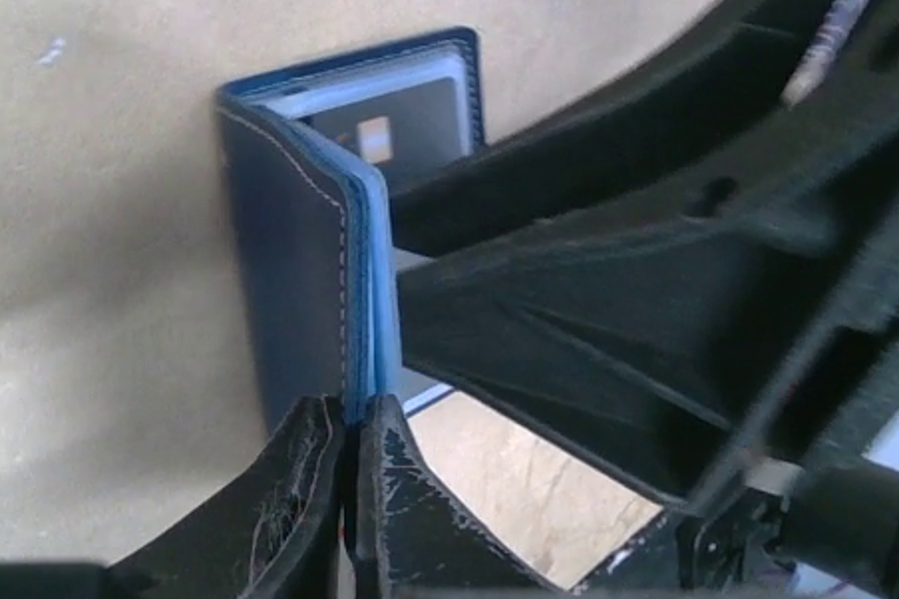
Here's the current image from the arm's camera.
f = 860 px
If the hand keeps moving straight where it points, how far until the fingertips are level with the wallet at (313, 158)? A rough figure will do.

0.03 m

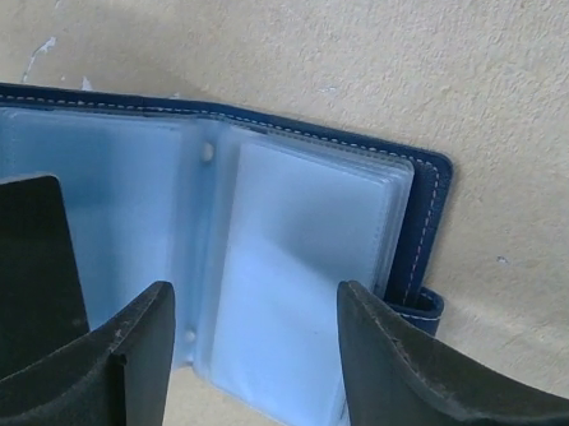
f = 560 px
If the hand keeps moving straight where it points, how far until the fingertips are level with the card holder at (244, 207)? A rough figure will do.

0.04 m

